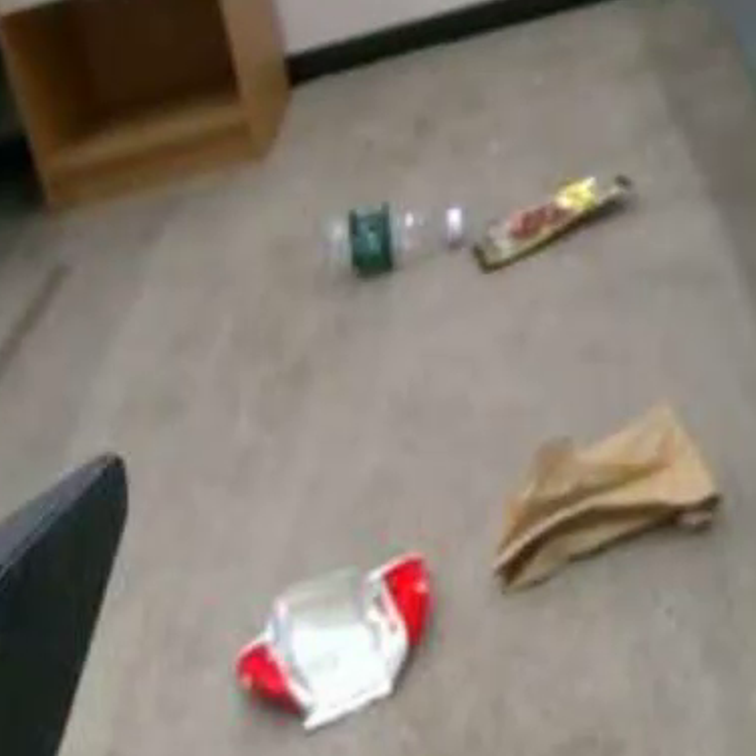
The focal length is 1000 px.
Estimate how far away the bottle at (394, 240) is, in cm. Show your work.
Real span ≈ 18.2 cm
Edge pixels: (325, 240), (464, 240)
Apparent span = 464 - 325 = 139 px
Distance from the camera = focal length × real span / apparent span = 1000 × 18.2 / 139 = 130.9 cm
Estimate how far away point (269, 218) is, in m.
1.532
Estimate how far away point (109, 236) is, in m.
1.633
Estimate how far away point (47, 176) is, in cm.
175.7
